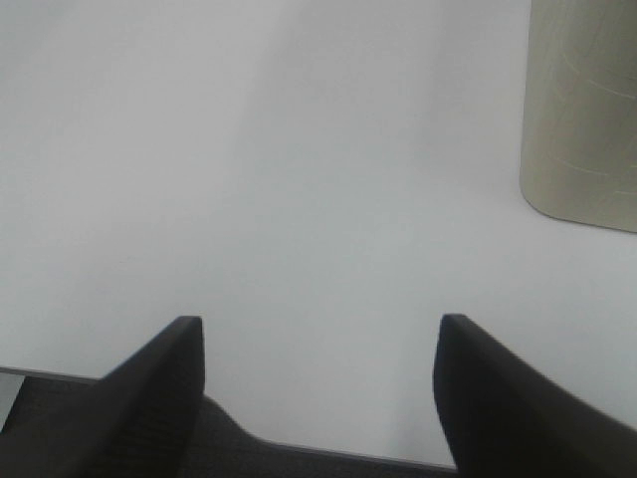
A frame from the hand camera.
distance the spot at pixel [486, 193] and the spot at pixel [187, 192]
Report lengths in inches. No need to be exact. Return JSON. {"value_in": 10}
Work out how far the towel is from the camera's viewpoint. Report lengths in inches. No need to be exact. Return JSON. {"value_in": null}
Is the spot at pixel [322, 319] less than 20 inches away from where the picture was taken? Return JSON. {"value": true}
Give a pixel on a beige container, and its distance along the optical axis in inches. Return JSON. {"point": [582, 111], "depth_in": 11}
